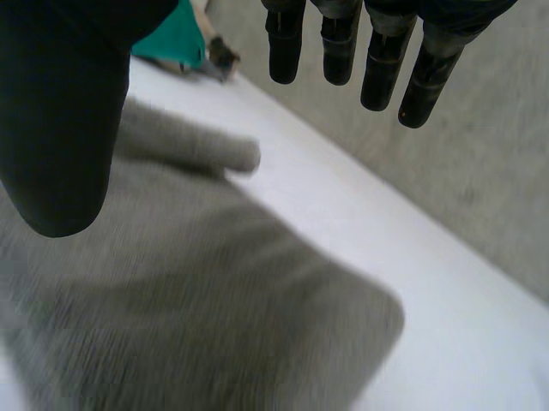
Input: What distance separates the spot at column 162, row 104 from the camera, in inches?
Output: Estimated at 17.1 in.
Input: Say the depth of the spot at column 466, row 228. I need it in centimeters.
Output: Estimated at 60.2 cm.
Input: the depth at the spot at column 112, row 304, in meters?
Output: Roughly 0.162 m from the viewpoint.
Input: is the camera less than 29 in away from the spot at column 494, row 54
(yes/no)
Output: yes
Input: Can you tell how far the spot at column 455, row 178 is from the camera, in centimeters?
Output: The spot at column 455, row 178 sits about 60.2 cm away.
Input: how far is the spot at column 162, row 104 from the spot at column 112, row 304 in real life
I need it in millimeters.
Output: 331 mm
